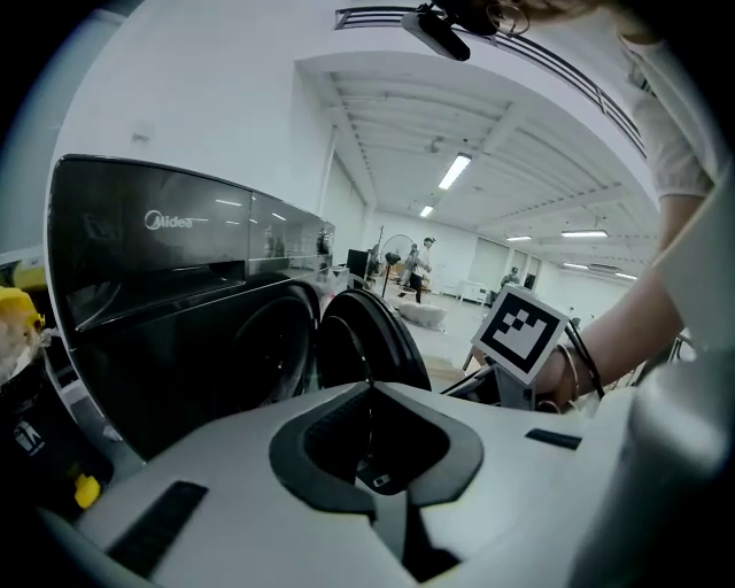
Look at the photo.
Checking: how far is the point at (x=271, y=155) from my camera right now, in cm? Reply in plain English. The camera sees the point at (x=271, y=155) at a depth of 106 centimetres.
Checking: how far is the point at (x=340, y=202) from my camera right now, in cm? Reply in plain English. The camera sees the point at (x=340, y=202) at a depth of 319 centimetres.
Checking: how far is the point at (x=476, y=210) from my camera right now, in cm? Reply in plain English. The camera sees the point at (x=476, y=210) at a depth of 413 centimetres.
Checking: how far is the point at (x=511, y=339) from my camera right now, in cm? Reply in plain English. The camera sees the point at (x=511, y=339) at a depth of 12 centimetres.
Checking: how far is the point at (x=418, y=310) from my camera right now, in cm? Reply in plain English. The camera sees the point at (x=418, y=310) at a depth of 292 centimetres.
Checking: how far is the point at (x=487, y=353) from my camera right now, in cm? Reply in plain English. The camera sees the point at (x=487, y=353) at a depth of 14 centimetres.
